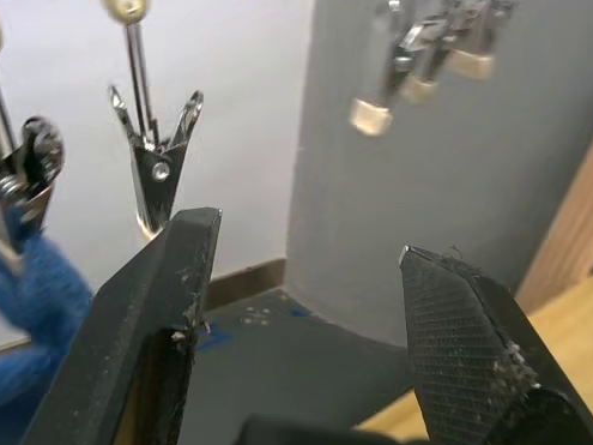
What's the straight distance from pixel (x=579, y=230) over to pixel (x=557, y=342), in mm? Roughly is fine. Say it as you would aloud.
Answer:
one hundred sixty-seven millimetres
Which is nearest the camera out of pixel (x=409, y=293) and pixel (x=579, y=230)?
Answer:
pixel (x=409, y=293)
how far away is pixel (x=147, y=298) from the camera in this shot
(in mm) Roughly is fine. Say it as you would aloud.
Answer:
sixty-seven millimetres
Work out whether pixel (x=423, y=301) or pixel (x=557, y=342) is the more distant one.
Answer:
pixel (x=557, y=342)
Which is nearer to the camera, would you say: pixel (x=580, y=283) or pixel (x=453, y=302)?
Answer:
pixel (x=453, y=302)
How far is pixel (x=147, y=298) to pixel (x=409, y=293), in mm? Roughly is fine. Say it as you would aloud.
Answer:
fifty-seven millimetres
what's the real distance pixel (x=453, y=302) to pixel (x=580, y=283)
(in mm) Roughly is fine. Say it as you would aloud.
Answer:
three hundred seventy-five millimetres
